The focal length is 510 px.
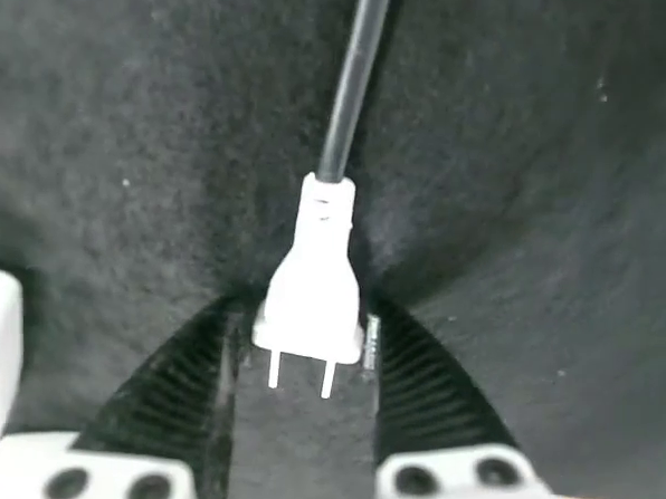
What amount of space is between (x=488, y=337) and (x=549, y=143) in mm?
52

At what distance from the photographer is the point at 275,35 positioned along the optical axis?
0.275 feet

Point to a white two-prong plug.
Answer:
[310,300]

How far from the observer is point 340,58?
86mm

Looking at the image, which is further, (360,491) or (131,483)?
(360,491)

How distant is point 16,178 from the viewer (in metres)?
0.099

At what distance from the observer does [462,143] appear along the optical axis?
0.096 meters

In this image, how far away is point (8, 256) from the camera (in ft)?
0.358

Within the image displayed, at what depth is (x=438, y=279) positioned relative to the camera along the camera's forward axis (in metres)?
0.117

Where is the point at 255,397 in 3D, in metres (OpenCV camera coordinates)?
(-0.021, 0.041, 0.141)

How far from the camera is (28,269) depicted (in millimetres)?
112

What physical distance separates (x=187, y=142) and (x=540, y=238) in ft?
0.249

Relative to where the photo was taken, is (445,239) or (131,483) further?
(445,239)

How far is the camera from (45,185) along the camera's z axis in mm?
100

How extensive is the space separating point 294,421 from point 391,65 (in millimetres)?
104

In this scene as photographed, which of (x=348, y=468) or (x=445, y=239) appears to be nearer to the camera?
(x=445, y=239)

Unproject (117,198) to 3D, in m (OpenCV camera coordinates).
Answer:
(-0.044, -0.010, 0.102)

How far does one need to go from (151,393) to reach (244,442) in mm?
71
